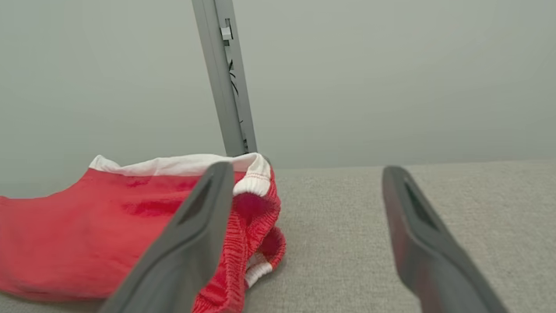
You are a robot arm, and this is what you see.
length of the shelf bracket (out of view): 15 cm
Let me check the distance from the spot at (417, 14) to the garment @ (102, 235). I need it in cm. 52.5 cm.
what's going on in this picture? a red piece of clothing with white trim lies on a grey fabric-like surface, with two dark gripper fingers in front and a metal post against a pale wall behind.
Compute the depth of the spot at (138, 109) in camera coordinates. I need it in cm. 73.0 cm.
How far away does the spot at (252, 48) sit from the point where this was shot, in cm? 64.2 cm.
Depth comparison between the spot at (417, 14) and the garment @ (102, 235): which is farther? The spot at (417, 14).
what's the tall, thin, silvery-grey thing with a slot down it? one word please post
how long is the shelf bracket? the shelf bracket is 15 cm long.
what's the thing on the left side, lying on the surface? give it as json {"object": "red garment with white trim"}
